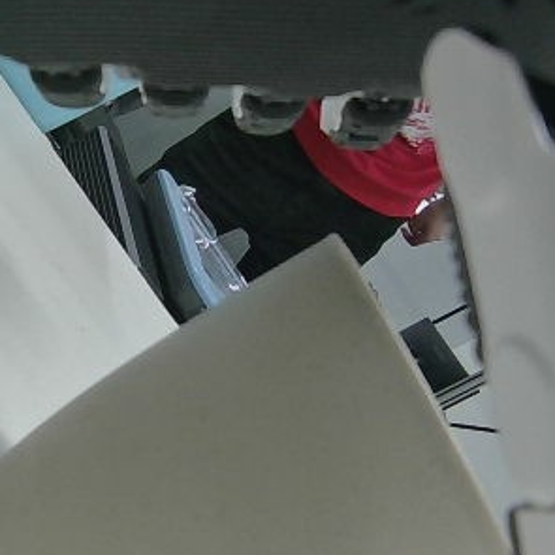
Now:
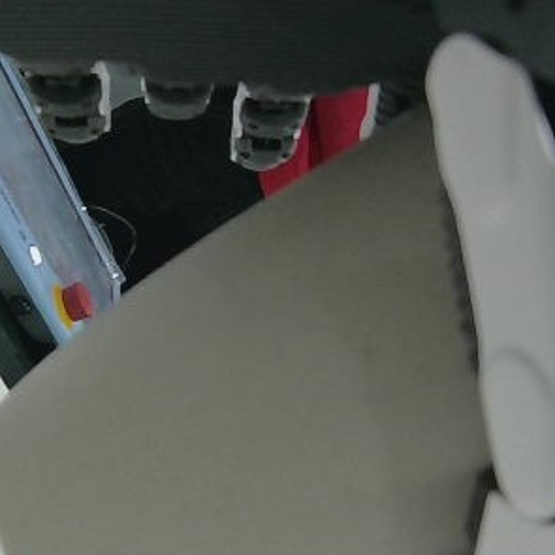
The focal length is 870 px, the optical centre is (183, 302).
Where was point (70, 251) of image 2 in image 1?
hidden
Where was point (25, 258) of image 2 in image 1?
hidden
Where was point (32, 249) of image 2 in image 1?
hidden
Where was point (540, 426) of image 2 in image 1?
moved
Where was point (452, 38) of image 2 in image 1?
on the gripper
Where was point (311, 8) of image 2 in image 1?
on the gripper
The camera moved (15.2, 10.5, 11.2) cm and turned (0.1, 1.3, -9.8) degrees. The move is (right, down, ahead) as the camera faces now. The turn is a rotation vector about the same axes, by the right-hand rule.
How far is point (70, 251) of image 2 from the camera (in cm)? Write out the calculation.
Same point in image 1: hidden, so can't triangulate
Estimated depth ≈ 73.8 cm
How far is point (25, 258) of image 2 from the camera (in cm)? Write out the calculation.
Same point in image 1: hidden, so can't triangulate
Estimated depth ≈ 61.2 cm
